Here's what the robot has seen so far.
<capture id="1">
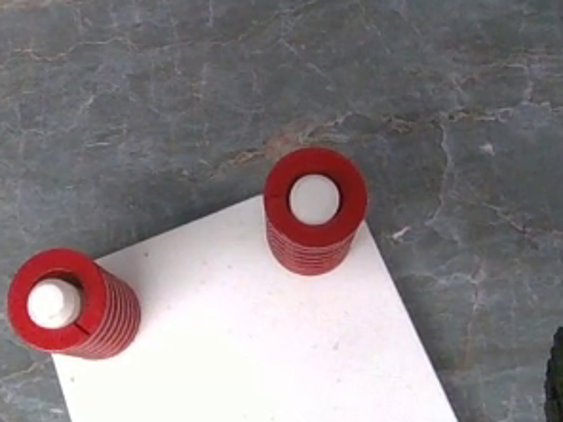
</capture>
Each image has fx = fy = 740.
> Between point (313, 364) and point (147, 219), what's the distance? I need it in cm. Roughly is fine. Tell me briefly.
Looks like 8 centimeters.
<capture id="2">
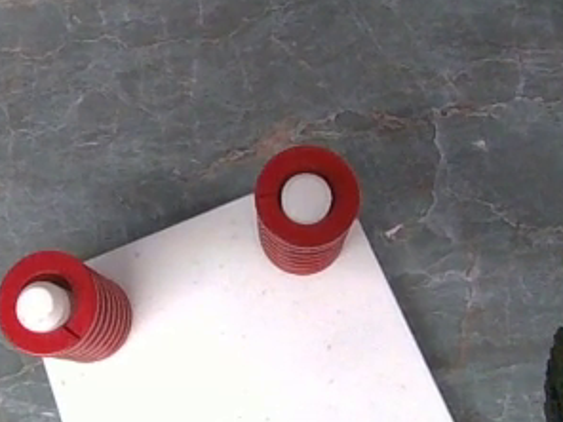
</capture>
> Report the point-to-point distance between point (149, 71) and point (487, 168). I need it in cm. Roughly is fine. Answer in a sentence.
It comes to 13 centimeters.
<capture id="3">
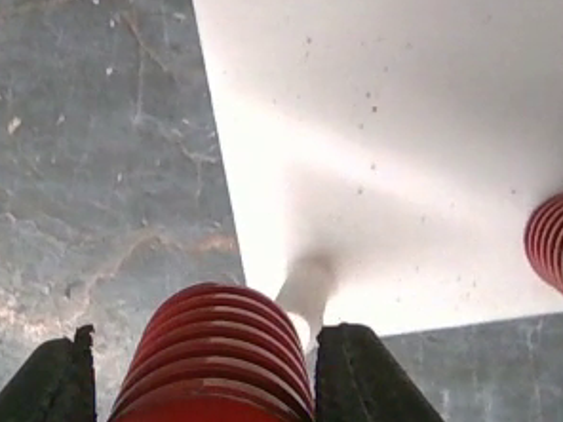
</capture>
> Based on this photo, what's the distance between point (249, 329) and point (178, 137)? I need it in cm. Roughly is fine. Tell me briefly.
16 centimeters
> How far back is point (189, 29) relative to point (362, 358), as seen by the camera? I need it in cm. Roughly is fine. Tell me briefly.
Just about 17 centimeters.
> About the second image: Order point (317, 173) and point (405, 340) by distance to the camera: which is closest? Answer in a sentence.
That's point (317, 173).
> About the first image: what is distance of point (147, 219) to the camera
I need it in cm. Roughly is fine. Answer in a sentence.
The camera is 28 centimeters from point (147, 219).
